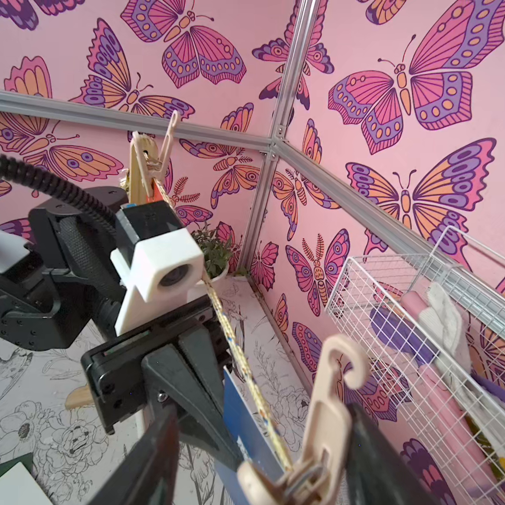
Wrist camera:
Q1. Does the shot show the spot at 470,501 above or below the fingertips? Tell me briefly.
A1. The spot at 470,501 appears below the fingertips in the shot.

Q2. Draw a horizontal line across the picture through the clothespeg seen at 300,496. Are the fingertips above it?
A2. Yes.

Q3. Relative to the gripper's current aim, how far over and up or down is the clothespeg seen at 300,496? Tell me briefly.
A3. That's 1.1 centimeters right and 0.8 centimeters down.

